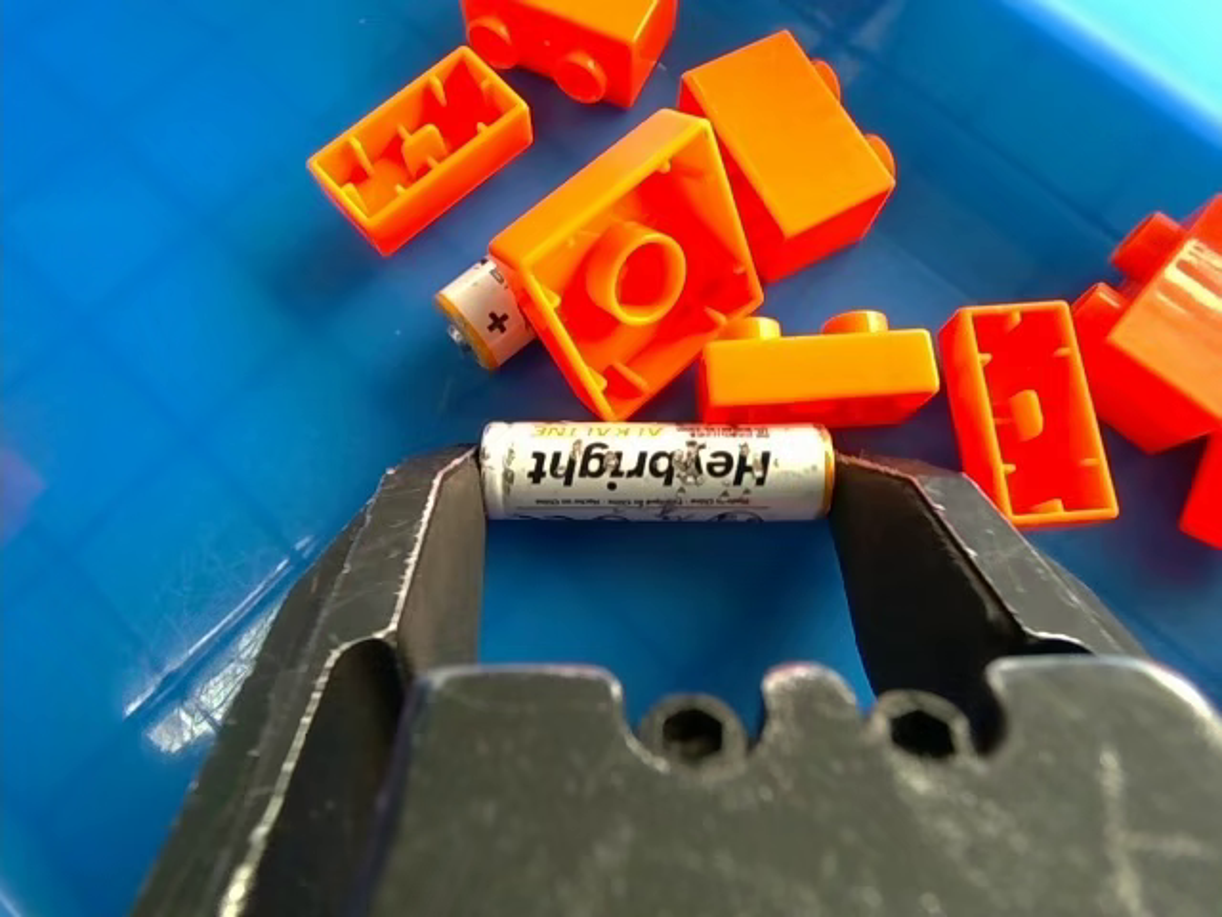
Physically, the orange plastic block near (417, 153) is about 3.3 cm in length.
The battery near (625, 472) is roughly 1.3 cm across.
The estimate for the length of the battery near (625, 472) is 4.8 cm.
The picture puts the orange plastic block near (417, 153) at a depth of 12.1 cm.
